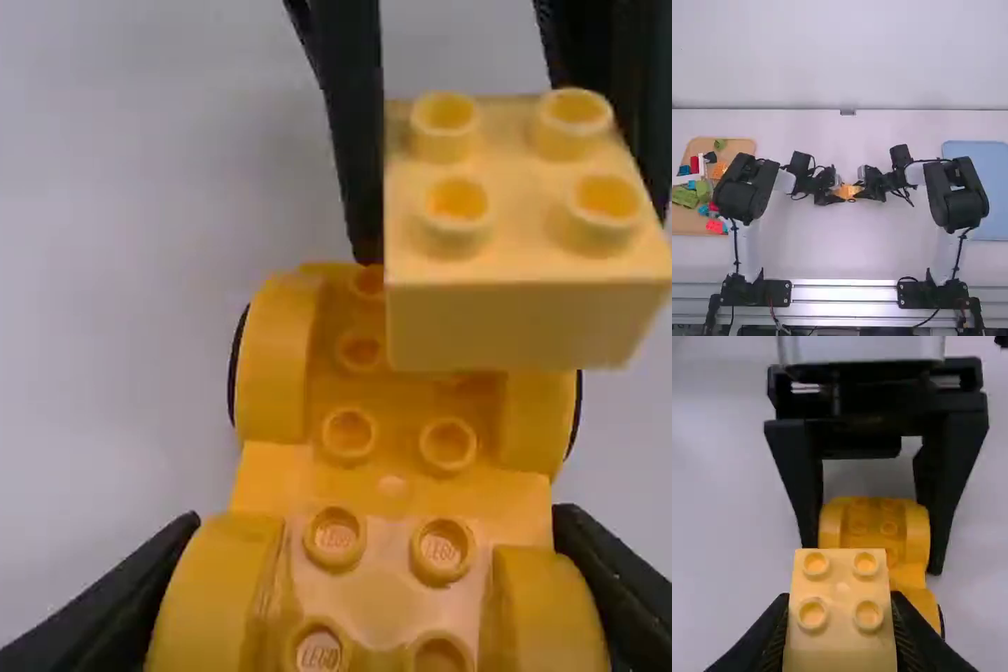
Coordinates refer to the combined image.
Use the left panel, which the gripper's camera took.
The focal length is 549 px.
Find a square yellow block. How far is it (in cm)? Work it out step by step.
Position in the image: (522, 231)
Edge pixels: (385, 229), (663, 229)
Span in pixels = 663 - 385 = 278 px
Actual span ≈ 3.1 cm
Distance = focal length · actual span / span in pixels = 549 · 3.1 / 278 = 6.1 cm
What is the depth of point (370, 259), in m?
0.080
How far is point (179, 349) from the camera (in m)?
0.126
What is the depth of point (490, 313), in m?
0.063
